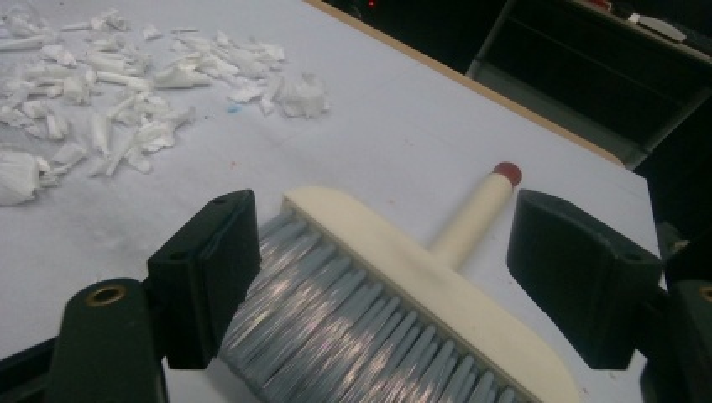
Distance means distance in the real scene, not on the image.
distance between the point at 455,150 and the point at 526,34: 142.0 centimeters
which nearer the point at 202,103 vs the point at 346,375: the point at 346,375
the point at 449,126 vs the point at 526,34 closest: the point at 449,126
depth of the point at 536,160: 34.9 centimeters
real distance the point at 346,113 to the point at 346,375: 21.8 centimeters
